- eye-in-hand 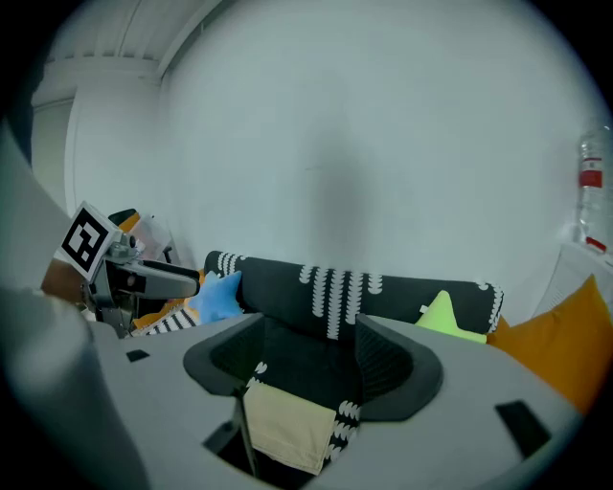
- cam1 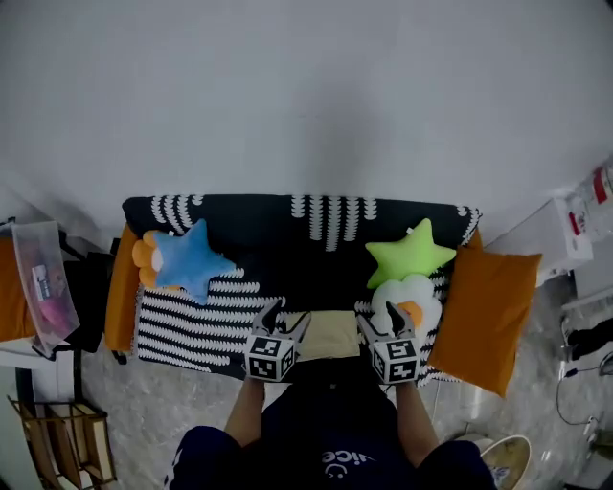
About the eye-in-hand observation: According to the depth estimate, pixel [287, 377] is 39.1 centimetres from the camera.
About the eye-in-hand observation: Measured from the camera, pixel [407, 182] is 35.6 centimetres away.
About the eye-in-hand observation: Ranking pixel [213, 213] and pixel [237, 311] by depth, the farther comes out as pixel [213, 213].
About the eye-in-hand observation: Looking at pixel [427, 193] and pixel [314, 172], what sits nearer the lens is pixel [427, 193].
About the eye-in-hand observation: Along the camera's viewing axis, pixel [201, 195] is 82.3 centimetres out.
